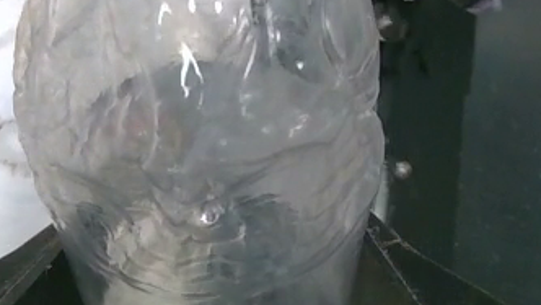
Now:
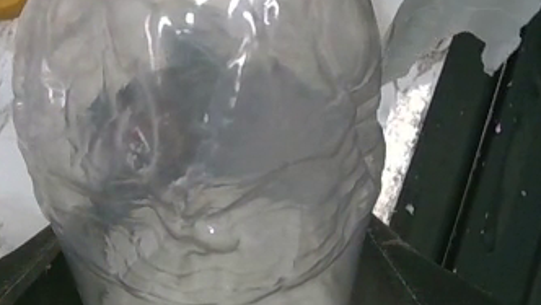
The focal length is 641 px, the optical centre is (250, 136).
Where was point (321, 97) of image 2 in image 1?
moved
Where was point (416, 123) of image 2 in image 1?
hidden
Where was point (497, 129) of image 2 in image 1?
hidden
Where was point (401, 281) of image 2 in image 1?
on the gripper
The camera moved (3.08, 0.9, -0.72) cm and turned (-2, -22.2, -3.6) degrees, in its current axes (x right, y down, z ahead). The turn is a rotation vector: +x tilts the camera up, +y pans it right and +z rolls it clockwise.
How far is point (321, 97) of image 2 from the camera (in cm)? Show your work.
In image 1: it moved, so can't triangulate
Depth by eye ≈ 7.8 cm
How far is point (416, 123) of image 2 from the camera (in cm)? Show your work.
In image 1: hidden, so can't triangulate
Depth by eye ≈ 34.2 cm
